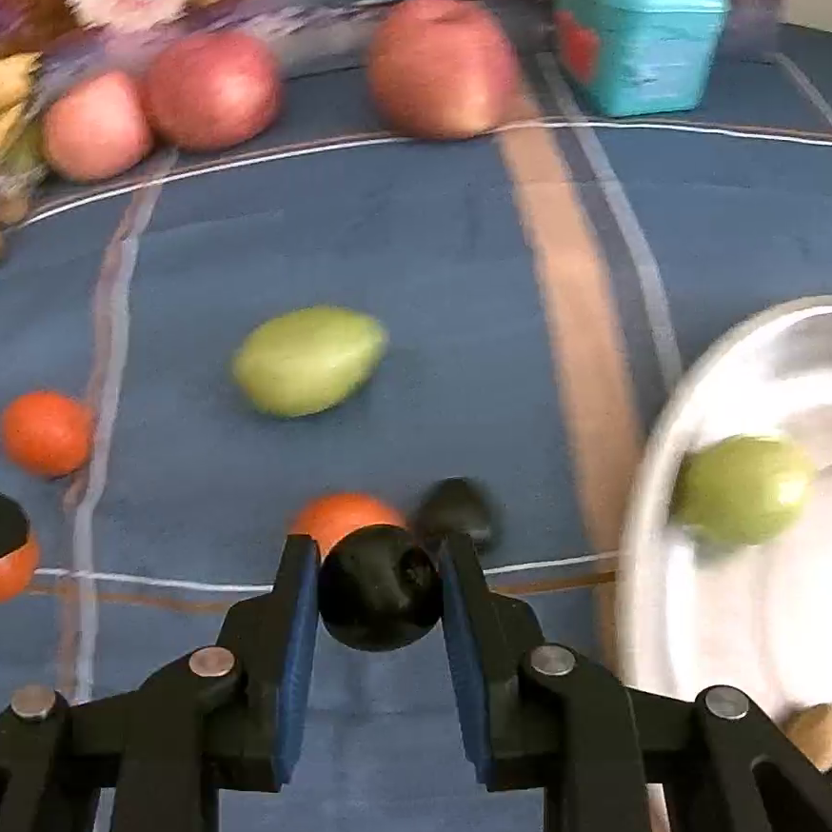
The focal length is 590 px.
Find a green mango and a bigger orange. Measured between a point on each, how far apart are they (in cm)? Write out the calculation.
Green mango: at (298, 364), depth ≈ 20.1 cm
Bigger orange: at (44, 428), depth ≈ 20.6 cm
Difference in the image plane ≈ 10.7 cm
Depth difference = 20.6 − 20.1 = 0.5 cm
Total distance = √(difference in the image plane² + depth difference²) = √(10.7² + 0.5²) = 10.7 cm
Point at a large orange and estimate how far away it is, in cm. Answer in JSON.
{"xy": [329, 519], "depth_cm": 17.7}
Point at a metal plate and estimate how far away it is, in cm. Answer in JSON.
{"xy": [705, 618], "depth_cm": 16.6}
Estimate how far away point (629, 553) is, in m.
0.155
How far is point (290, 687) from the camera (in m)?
0.073
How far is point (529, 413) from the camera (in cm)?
20.8
